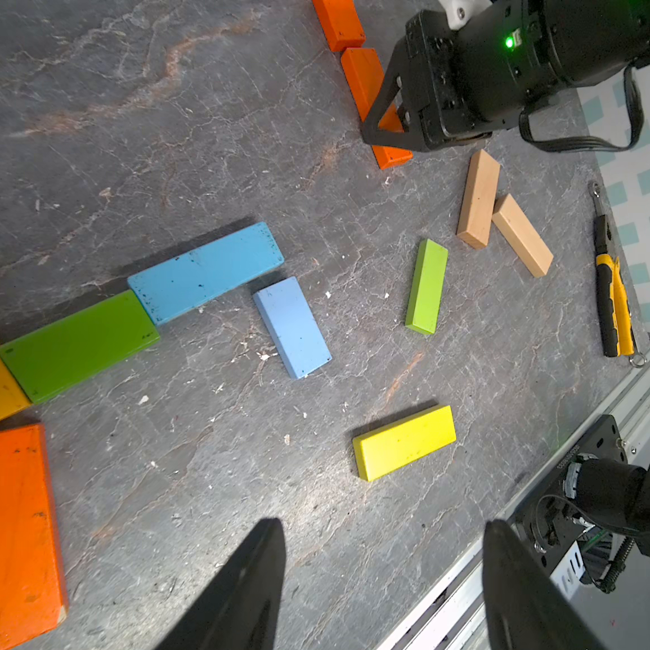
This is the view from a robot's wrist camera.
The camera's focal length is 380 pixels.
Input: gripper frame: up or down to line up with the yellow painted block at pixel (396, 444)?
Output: Down
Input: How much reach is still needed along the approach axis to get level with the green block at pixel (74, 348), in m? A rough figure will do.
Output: About 0.10 m
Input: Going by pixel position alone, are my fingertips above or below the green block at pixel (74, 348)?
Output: Below
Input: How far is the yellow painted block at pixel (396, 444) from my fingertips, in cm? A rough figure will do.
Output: About 19 cm
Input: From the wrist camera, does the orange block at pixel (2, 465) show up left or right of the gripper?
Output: Left
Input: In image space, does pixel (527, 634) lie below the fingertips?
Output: Yes
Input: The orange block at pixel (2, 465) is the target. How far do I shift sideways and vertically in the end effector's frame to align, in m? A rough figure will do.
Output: 0.17 m left and 0.04 m down
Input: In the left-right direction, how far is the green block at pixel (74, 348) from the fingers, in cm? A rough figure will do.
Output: 15 cm left
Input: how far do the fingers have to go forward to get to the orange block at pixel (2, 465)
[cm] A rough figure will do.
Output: About 6 cm
